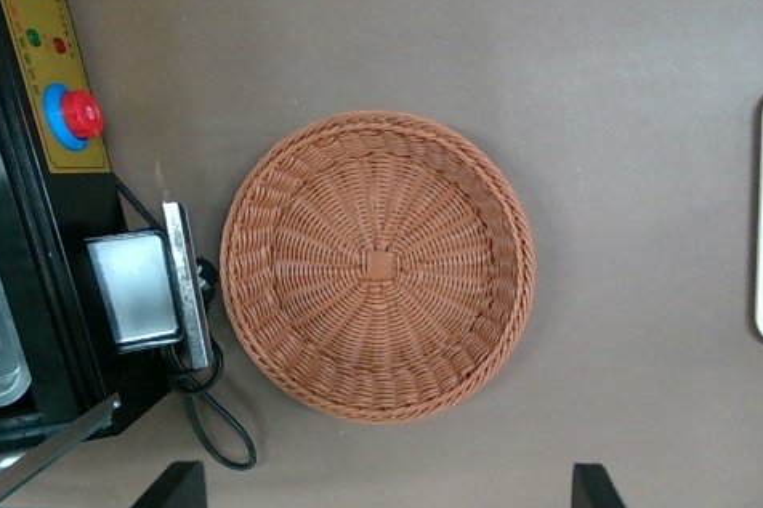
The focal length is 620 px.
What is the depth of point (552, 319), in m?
0.640
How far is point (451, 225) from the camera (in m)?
0.606
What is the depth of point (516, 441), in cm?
66.3
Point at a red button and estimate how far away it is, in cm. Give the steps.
Location: (80, 111)
Endpoints: (74, 90), (89, 137)
Span in pixels = sqrt((89 - 74)^2 + (137 - 90)^2) = 49 px
True span ≈ 4.1 cm
Distance = focal length * true span / span in pixels = 620 * 4.1 / 49 = 51.9 cm
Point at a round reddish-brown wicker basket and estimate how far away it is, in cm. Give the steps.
Location: (380, 255)
Endpoints: (222, 266), (534, 266)
Span in pixels = 534 - 222 = 312 px
True span ≈ 28.9 cm
Distance = focal length * true span / span in pixels = 620 * 28.9 / 312 = 57.4 cm
